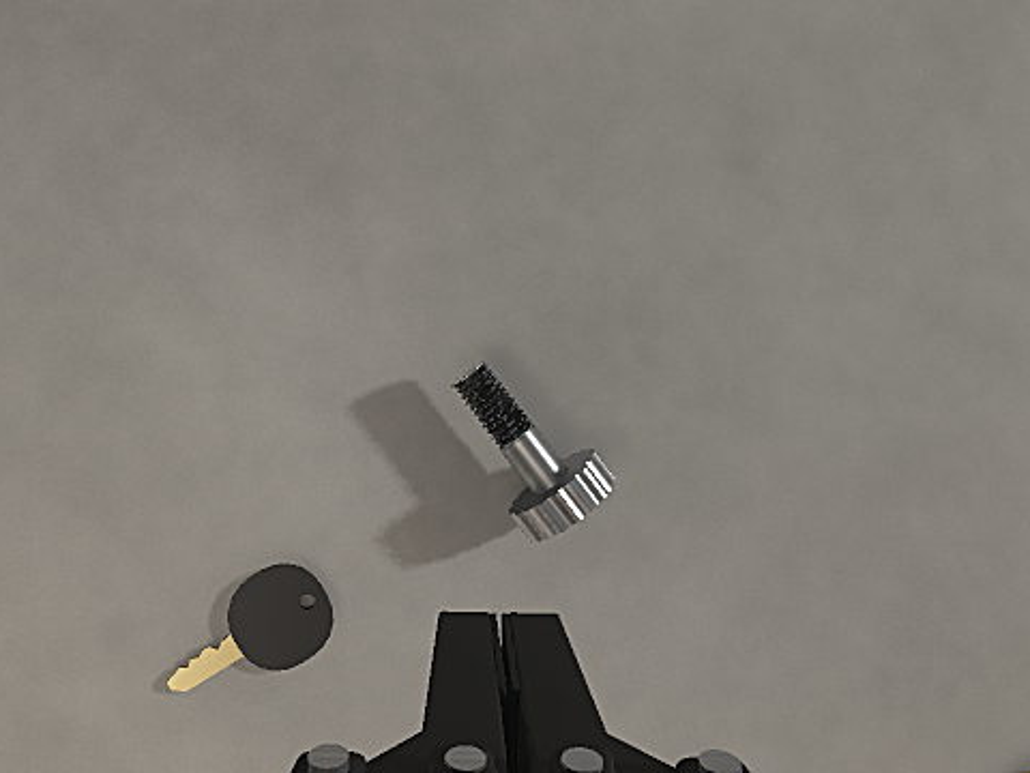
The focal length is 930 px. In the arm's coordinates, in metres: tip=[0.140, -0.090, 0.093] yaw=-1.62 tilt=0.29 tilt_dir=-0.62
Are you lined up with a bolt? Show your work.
Bolt: at (535, 460)
Spot straight below the gripper: (405, 555)
Error right in the picture ≈ 0.032 m
Error up in the picture ≈ 0.028 m
Picture right, in the arm's axes = (cos(yaw), sin(yaw)) = (cos(-1.62), sin(-1.62)) = (-0.049, -0.999)
Picture up, in the arm's axes = (-sin(yaw), cos(yaw)) = (0.999, -0.049)
Move = error right * picture right + error up * picture up = 0.032 * (-0.049, -0.999) + 0.028 * (0.999, -0.049) = (0.026, -0.033) m
Target = tip + move = (0.140, -0.090) + (0.026, -0.033) = (0.166, -0.123) m
Length of the move = sqrt(0.026^2 + (-0.033)^2) = 0.042 m
Lined up (within 0.02 m)? 0.042 >= 0.02, so no
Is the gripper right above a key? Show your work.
Key: at (267, 625)
Spot straight below the gripper: (405, 555)
Error right in the picture ≈ -0.038 m
Error up in the picture ≈ -0.018 m
Picture right, in the arm's axes = (cos(yaw), sin(yaw)) = (cos(-1.62), sin(-1.62)) = (-0.049, -0.999)
Picture up, in the arm's axes = (-sin(yaw), cos(yaw)) = (0.999, -0.049)
Move = error right * picture right + error up * picture up = -0.038 * (-0.049, -0.999) + (-0.018) * (0.999, -0.049) = (-0.016, 0.039) m
Target = tip + move = (0.140, -0.090) + (-0.016, 0.039) = (0.124, -0.051) m
Length of the move = sqrt((-0.016)^2 + 0.039^2) = 0.042 m
Lined up (within 0.02 m)? 0.042 >= 0.02, so no
